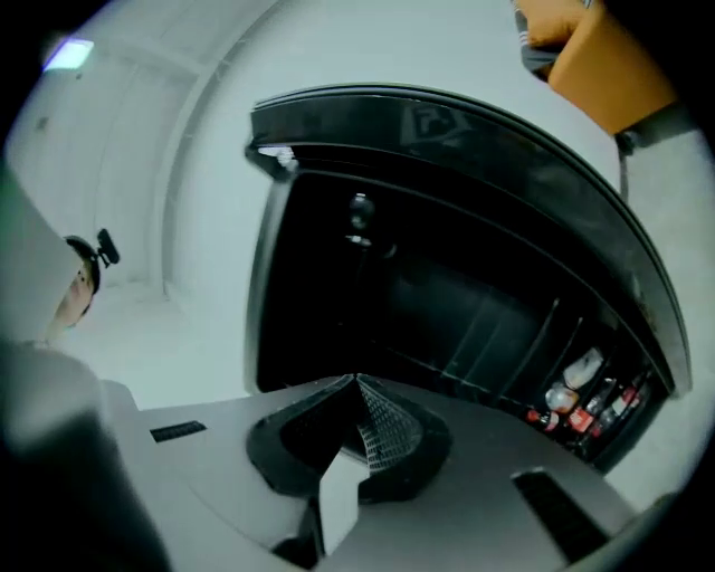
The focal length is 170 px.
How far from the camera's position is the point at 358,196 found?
160 millimetres

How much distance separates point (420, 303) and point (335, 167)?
1.138 feet

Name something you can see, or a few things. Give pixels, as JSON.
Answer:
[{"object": "bottles", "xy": [580, 421]}, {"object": "fridge", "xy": [448, 278]}]

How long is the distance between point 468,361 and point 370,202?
472 mm

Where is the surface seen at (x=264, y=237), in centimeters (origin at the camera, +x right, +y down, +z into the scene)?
(-10.3, -5.6, 17.1)

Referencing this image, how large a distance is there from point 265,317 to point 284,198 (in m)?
0.141

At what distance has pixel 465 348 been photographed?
15.29 inches

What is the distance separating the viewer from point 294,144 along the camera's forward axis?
0.367 ft

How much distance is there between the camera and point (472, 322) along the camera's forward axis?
37.4 centimetres

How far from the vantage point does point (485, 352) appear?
1.238 feet

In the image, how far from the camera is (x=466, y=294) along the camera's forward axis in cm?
36.6

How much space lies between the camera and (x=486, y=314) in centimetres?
36.2

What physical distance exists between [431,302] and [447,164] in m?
0.346

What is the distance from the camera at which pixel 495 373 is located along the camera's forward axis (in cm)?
37.8

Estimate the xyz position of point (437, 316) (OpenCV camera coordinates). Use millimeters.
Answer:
(200, 73, 392)
